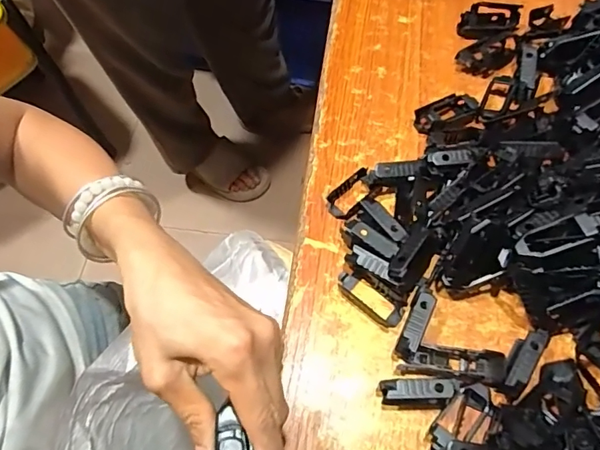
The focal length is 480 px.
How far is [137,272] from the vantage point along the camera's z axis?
25.6 cm

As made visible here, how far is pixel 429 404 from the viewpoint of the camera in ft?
1.019

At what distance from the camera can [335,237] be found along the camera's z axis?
367mm

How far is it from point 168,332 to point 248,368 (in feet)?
0.144

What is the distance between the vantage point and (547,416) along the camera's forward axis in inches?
11.51

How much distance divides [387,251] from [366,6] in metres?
0.282

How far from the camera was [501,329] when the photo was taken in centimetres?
33.4

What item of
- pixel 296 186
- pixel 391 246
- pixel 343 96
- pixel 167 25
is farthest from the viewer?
pixel 296 186

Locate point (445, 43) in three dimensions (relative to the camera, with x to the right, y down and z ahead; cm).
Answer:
(13.9, -17.4, 46.0)

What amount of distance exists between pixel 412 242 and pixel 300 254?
3.31 inches

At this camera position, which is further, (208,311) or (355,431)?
(355,431)

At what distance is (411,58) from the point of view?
0.453m

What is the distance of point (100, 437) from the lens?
34.9 cm

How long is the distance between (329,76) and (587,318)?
287 millimetres

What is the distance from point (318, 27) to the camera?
109.9 cm

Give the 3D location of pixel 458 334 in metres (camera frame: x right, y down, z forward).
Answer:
(0.110, 0.076, 0.333)

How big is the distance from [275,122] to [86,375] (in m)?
0.856

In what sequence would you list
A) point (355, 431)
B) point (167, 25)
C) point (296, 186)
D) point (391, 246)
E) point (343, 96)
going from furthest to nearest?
point (296, 186)
point (167, 25)
point (343, 96)
point (391, 246)
point (355, 431)

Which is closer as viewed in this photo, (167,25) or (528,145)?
(528,145)

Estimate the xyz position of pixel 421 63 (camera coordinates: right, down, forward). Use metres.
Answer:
(0.114, -0.152, 0.450)

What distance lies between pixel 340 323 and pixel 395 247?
0.216 feet

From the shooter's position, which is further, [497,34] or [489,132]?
[497,34]

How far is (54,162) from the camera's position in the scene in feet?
1.075
